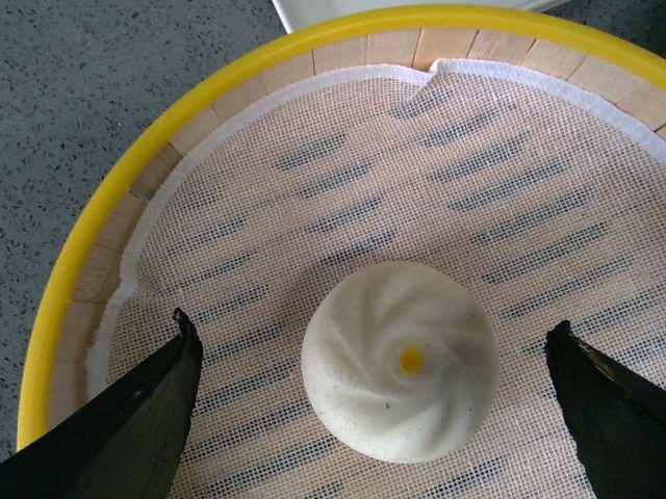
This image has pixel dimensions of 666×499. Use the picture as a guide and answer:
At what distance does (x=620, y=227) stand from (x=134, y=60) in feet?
0.72

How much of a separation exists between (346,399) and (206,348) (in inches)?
2.22

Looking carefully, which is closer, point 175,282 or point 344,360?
point 344,360

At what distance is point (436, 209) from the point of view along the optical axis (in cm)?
14.9

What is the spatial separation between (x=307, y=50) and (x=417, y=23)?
0.04 m

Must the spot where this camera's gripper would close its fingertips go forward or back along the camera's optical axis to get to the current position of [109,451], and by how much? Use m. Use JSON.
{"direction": "back", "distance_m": 0.038}

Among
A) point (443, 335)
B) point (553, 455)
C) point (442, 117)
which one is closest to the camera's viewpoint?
point (443, 335)

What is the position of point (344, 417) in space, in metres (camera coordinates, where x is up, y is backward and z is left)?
(-0.042, -0.109, -0.003)

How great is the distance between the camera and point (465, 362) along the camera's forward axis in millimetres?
105

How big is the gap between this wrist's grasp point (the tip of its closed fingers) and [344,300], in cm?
1.8

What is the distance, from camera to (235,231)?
0.15 meters

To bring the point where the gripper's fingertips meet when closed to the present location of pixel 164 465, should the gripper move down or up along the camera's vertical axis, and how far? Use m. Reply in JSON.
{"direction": "down", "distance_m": 0.020}

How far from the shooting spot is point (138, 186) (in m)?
0.12

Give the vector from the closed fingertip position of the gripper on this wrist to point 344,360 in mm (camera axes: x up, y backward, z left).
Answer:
(-6, -7, 6)

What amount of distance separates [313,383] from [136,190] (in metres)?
0.08

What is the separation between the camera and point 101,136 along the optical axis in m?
0.19

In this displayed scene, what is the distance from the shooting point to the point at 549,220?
14.8cm

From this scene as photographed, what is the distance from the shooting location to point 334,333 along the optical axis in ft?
0.37

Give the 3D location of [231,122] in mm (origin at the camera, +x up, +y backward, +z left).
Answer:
(43, -134, 33)

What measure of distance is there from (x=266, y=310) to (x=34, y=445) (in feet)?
0.27

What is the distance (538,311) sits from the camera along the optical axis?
0.14 meters

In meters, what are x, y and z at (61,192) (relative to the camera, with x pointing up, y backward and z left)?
(0.028, -0.185, 0.122)

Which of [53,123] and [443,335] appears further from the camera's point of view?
[53,123]

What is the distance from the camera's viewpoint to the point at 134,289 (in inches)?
5.17

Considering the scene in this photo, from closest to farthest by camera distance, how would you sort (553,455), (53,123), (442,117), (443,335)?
(443,335)
(553,455)
(442,117)
(53,123)

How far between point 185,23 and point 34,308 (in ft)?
0.49
